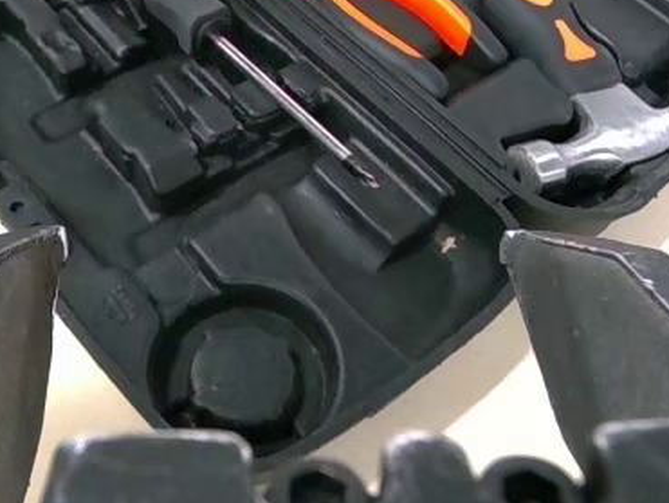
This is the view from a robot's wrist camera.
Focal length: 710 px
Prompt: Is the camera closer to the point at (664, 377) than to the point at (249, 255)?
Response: Yes.

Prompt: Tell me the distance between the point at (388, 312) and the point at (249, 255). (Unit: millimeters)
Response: 49

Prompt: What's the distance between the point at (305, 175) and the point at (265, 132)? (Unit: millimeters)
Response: 24

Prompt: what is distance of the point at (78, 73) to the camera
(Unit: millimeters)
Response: 275

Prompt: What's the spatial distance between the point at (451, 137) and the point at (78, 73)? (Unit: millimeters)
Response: 148

